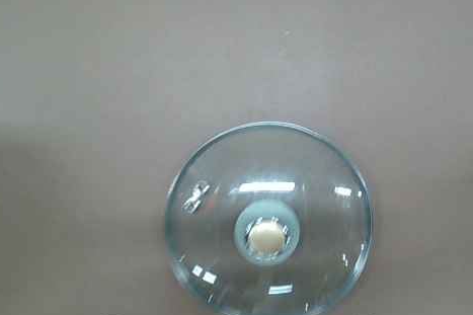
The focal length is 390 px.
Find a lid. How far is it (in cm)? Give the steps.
Position in the image: (270, 224)
Opposite edges: (195, 298), (342, 152)
Apparent size = √((342 - 195)² + (298 - 152)²) = 207 px
Real size ≈ 24.5 cm
Depth = focal length · real size / apparent size = 390 · 24.5 / 207 = 46.2 cm
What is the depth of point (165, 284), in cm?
46.9
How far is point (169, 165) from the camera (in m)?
0.46
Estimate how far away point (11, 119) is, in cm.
44.8
